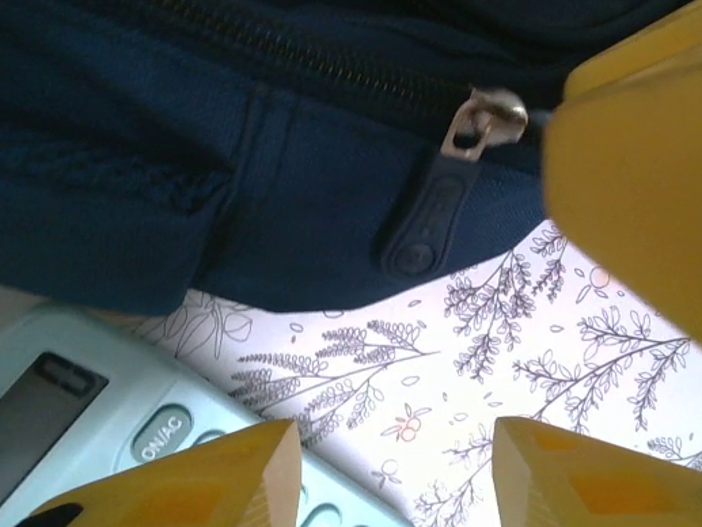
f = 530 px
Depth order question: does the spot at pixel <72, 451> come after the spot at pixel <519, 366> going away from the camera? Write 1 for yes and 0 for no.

0

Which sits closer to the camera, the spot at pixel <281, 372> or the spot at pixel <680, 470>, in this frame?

the spot at pixel <680, 470>

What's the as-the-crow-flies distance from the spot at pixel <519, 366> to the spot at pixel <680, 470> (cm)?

12.9 centimeters

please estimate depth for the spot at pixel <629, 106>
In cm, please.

4.6 centimeters

